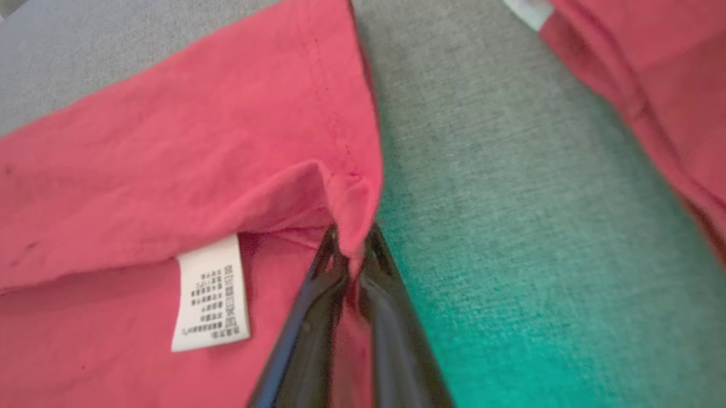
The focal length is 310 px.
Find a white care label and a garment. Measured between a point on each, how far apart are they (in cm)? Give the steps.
White care label: pixel (212, 314), depth ≈ 10.2 cm
Garment: pixel (221, 147), depth ≈ 11.4 cm
Difference across the image ≈ 5.7 cm
Depth difference = 11.4 - 10.2 = 1.2 cm
Distance = √(difference across the image² + depth difference²) = √(5.7² + 1.2²) = 5.8 cm
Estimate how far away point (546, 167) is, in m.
0.09
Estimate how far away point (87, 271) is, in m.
0.12
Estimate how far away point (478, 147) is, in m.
0.10
